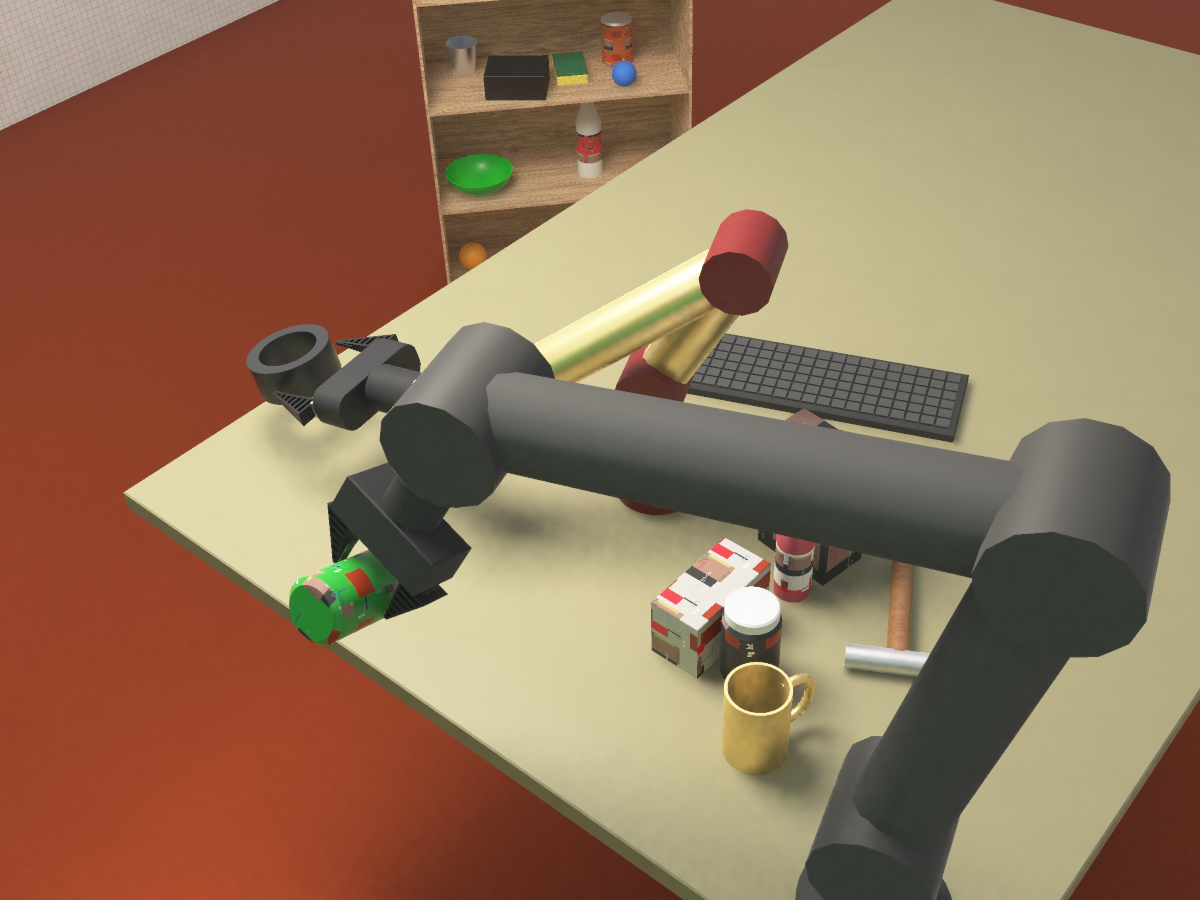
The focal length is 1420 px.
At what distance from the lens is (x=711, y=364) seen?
6.211 ft

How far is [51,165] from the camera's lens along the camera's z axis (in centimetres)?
411.7

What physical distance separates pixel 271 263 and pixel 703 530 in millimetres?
2303

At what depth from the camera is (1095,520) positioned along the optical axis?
855 millimetres

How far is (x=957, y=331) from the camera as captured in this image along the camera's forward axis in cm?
195.9

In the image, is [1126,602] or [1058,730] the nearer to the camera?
[1126,602]

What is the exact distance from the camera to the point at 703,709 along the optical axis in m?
1.476

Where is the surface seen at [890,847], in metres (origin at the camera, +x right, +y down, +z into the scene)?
(0.229, 0.314, 1.119)

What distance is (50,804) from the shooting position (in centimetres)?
242.2

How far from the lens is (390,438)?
3.752 feet

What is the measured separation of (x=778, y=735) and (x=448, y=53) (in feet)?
7.547

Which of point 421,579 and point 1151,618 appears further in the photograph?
point 1151,618

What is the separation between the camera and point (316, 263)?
144.67 inches

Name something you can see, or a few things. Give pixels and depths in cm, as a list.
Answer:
- jar [341, 598]: 122.2 cm
- keyboard [833, 386]: 184.9 cm

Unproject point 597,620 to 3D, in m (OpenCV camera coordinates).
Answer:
(-0.003, 0.189, 1.575)

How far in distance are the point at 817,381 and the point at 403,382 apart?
557mm

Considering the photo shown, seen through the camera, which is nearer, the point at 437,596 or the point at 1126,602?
the point at 1126,602

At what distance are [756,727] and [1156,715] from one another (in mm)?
428
